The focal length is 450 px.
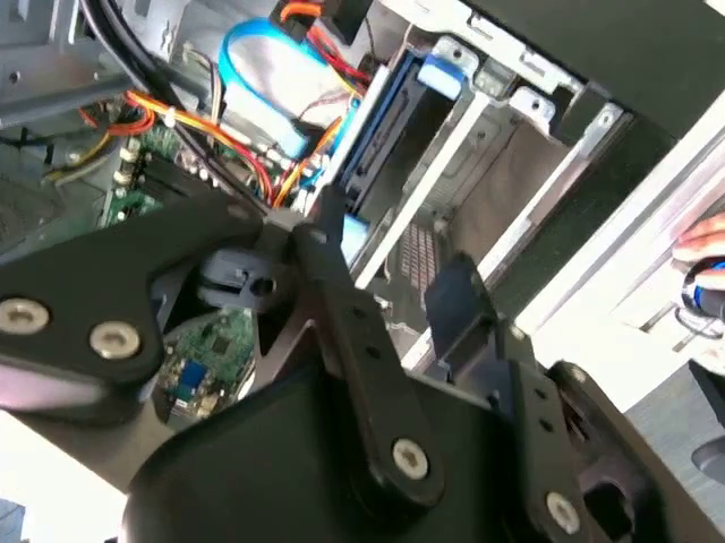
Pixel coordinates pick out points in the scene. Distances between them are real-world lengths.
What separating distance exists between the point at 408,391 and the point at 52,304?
0.184 feet

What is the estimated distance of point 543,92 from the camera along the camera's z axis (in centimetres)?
16.7

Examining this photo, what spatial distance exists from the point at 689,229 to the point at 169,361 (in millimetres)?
474

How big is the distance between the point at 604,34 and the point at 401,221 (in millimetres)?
101

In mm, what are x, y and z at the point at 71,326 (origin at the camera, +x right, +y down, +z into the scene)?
(-41, 8, 63)

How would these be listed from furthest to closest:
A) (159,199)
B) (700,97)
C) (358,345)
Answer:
(159,199) > (700,97) > (358,345)

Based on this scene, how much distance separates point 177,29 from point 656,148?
25.2cm

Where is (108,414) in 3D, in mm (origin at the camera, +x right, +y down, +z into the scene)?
(-36, 21, 63)

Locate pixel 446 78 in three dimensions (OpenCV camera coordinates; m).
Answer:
(0.031, -0.069, 0.163)

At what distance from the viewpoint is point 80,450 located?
5.9cm

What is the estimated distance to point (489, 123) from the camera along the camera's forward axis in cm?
31.9

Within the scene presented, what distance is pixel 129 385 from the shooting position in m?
0.061

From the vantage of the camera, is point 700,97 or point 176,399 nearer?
point 700,97

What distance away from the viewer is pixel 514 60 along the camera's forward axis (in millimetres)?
153

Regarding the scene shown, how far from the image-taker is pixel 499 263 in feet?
0.633

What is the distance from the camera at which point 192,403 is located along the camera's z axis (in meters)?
0.435

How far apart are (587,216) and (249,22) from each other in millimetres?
158

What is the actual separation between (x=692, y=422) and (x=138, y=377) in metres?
1.919

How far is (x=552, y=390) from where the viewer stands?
0.320 feet

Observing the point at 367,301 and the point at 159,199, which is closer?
the point at 367,301

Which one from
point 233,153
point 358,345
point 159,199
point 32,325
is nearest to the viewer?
point 32,325

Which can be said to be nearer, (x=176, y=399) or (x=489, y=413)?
(x=489, y=413)

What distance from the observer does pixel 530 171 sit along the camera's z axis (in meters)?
0.245
